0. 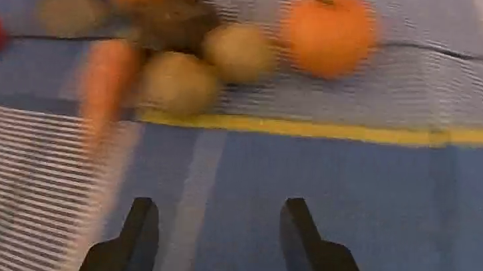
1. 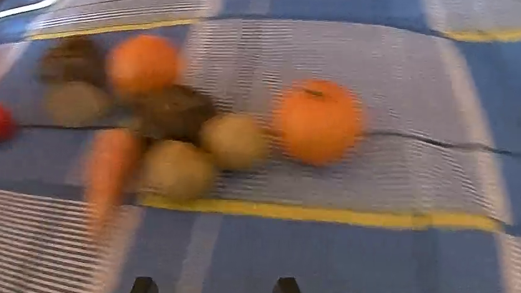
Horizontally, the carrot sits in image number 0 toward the left.
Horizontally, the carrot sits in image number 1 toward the left.
